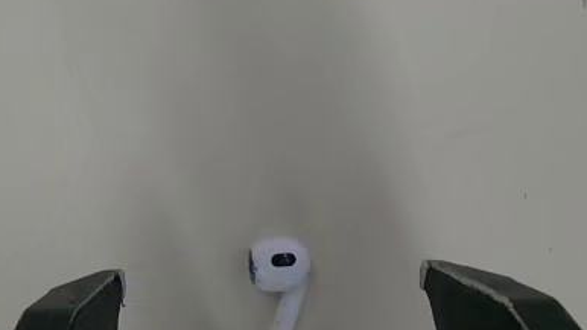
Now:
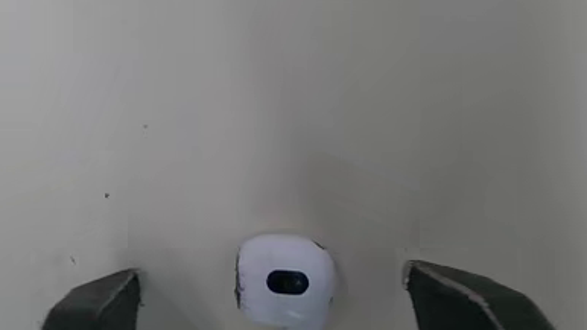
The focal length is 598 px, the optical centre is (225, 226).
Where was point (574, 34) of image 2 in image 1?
[438, 111]
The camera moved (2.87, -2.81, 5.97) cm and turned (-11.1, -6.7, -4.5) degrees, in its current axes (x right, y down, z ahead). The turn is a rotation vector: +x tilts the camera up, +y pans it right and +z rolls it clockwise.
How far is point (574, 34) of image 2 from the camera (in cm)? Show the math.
In image 1: (438, 111)
Lens distortion: small
Without the rotation = (438, 111) rotated by (11.1, 6.7, 4.5) degrees = (550, -3)
Disparity in y = -3 - 34 = -37 px
Pixels from centre = -3 - 226 = -229 px
Depth = (focal length · move down - pixels from centre · move ahead) / disparity = (598 · (-2.81) - (-229) · 5.97) / (-37) = (-1680.38 - (-1367.13)) / (-37) = -313.25 / (-37) = 8.5 cm
